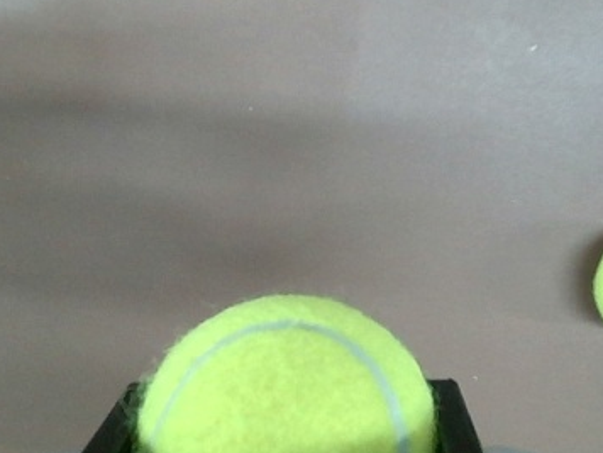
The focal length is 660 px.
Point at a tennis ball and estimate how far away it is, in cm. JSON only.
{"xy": [288, 433], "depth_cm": 11.1}
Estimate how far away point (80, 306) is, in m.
0.457
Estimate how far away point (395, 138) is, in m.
0.419
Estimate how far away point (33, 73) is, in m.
0.442
